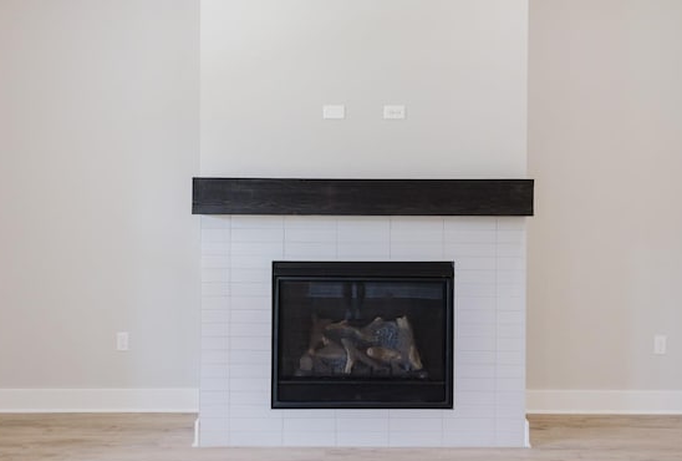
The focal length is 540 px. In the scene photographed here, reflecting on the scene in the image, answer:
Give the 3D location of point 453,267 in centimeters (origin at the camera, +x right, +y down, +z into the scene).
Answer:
(59, 19, 280)

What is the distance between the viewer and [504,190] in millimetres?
2742

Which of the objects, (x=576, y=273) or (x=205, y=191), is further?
(x=576, y=273)

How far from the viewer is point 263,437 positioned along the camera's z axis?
9.31 ft

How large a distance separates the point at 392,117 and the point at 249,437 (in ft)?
5.97

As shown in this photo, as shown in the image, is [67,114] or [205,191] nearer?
[205,191]

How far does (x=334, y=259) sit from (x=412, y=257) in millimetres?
411

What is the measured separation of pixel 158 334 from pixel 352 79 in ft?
6.42

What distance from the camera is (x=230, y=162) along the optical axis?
9.29 ft

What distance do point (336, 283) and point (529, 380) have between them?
145 centimetres

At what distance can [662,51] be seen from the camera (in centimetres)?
325

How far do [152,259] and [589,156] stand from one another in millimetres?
2771

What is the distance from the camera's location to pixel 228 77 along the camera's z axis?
9.19 ft

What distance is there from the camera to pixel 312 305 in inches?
111

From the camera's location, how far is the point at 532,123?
3277mm

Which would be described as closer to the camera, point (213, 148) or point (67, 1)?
point (213, 148)

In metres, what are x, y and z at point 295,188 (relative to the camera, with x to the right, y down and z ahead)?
(-0.23, -0.21, 2.77)

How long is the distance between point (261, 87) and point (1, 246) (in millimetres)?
1945

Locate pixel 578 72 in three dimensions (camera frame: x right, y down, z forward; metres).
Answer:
(1.46, -0.97, 3.25)

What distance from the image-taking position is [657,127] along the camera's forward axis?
10.7ft

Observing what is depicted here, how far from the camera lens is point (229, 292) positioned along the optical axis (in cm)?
284
